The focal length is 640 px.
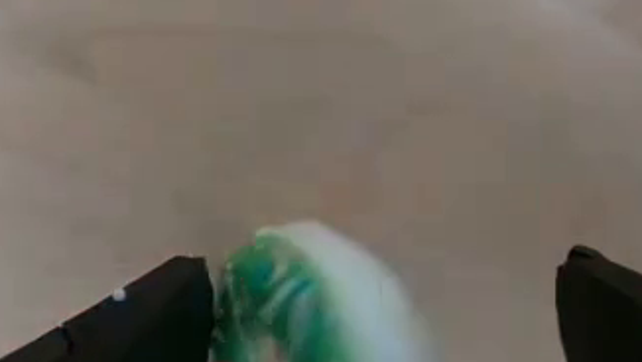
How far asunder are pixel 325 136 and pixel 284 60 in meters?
0.01

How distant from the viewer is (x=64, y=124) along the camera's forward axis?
0.10m

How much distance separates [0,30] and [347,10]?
5.2cm

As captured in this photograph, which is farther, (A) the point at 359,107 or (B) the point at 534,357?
(B) the point at 534,357

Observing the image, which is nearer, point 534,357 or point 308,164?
point 308,164

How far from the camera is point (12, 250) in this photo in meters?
0.11

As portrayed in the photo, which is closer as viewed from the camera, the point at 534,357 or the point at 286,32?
the point at 286,32

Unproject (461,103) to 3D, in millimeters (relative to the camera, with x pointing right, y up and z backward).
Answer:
(24, 13, -108)

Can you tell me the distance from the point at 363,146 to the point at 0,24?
0.06m

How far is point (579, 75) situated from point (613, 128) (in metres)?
0.01

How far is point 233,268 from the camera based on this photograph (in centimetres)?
11.0

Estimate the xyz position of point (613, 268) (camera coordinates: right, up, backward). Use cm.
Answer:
(4.4, -1.3, -9.6)

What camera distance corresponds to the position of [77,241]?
0.356 ft

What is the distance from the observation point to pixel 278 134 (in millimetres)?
106

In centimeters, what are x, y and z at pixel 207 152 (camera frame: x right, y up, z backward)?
(-1.9, 0.5, -10.5)

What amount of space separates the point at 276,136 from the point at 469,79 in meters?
0.03

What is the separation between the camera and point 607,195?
0.386 ft

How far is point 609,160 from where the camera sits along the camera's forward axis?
11.5 centimetres

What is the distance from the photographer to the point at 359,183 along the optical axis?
111 millimetres

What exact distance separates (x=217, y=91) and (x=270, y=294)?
33 millimetres

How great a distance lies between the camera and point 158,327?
7.8 centimetres
